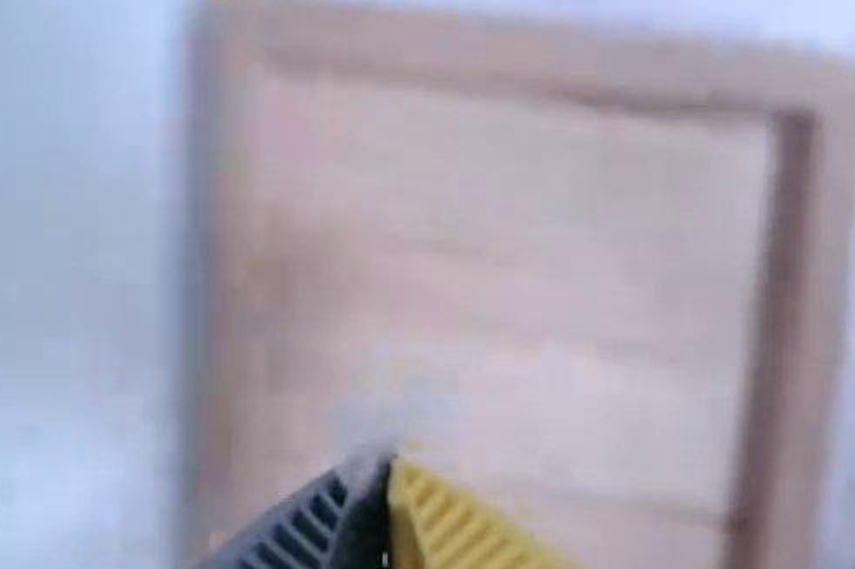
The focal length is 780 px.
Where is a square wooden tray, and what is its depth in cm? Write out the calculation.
Pixel: (819, 339)
Endpoints: (191, 311), (836, 382)
Size in the image = √((836 - 191)² + (382 - 311)²) = 649 px
Actual size ≈ 12.8 cm
Distance from the camera = focal length × actual size / size in the image = 780 × 12.8 / 649 = 15.4 cm
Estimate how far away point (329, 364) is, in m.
0.154
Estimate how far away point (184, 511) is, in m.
0.157
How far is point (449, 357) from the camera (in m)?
0.155
